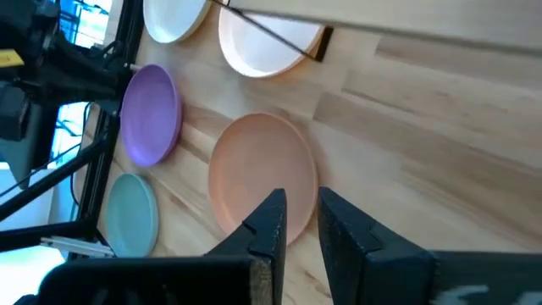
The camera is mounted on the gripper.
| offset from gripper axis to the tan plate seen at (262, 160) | left 1.2 in / down 3.6 in |
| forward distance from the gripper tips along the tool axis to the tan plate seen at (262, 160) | 10.5 in |
